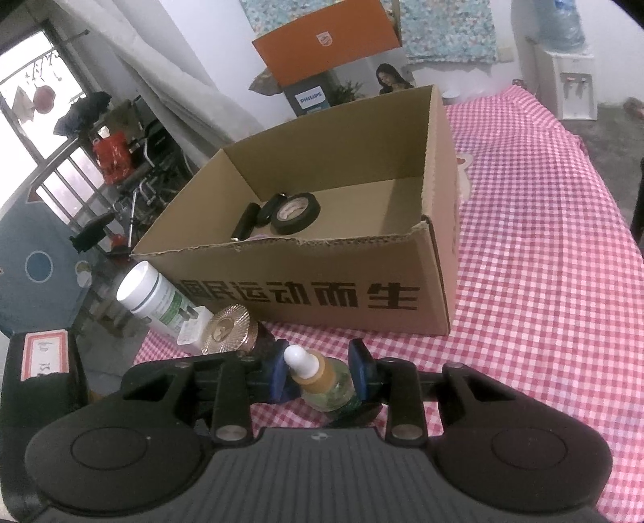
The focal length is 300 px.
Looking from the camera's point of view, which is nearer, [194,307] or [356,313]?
[356,313]

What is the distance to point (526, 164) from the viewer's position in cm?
26.2

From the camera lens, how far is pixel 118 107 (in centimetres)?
169.9

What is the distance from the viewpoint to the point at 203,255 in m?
0.22

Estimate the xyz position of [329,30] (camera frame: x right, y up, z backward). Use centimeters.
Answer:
(3.0, 73.8, -69.2)

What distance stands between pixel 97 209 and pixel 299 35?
1.96m

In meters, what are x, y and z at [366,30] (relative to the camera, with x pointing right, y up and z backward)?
(0.138, 0.728, -0.673)

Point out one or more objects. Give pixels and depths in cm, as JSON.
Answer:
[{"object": "black tape roll", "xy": [294, 211], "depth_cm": 39.1}, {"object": "gold-capped bottle", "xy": [231, 328], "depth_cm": 24.2}, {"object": "white pill bottle", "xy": [154, 299], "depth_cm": 25.7}, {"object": "orange box", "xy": [326, 40], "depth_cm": 72.3}, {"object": "open cardboard box", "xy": [305, 298], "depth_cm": 21.8}, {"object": "red checked table", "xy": [543, 241], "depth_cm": 20.4}]

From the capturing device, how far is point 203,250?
0.682ft

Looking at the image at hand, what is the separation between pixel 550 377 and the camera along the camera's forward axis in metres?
0.14

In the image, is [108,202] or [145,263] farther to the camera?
[108,202]

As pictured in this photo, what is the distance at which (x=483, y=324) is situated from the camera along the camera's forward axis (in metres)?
0.19

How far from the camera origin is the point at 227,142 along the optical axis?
1.17m

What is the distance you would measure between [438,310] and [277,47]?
964 mm

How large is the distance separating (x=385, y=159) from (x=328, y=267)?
214mm

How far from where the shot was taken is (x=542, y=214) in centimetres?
21.9

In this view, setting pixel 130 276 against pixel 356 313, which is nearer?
pixel 356 313

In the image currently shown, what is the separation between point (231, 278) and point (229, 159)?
0.25 meters
